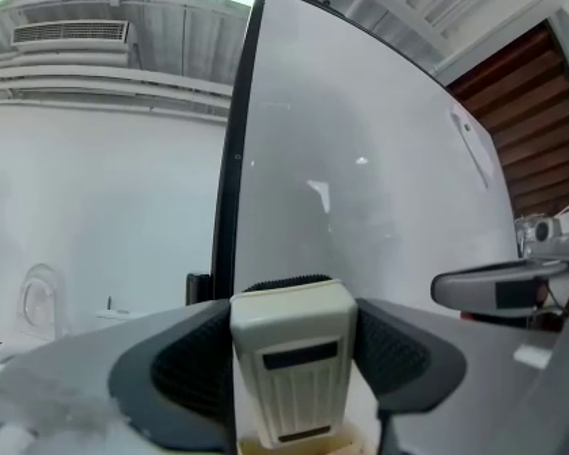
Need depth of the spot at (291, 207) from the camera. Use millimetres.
The spot at (291, 207) sits about 220 mm away.
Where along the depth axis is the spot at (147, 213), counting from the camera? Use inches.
It's 61 in away.
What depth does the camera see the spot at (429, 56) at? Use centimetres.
Roughly 117 cm from the viewpoint.
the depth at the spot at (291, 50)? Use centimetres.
That's 25 cm.
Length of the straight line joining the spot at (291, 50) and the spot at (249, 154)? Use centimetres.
~21 cm
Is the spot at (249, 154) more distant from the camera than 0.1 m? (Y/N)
Y
